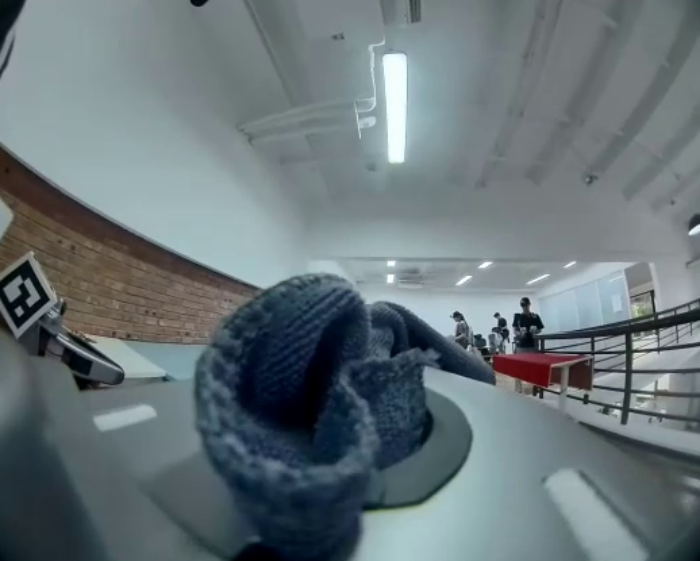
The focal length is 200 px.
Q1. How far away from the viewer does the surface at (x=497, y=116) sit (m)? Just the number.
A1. 1.67

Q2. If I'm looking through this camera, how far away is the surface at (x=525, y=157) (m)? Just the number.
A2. 2.19

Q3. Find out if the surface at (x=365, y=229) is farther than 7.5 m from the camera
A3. Nope

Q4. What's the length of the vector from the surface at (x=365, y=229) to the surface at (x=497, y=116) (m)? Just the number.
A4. 2.39

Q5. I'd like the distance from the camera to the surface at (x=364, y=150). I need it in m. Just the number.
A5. 2.21

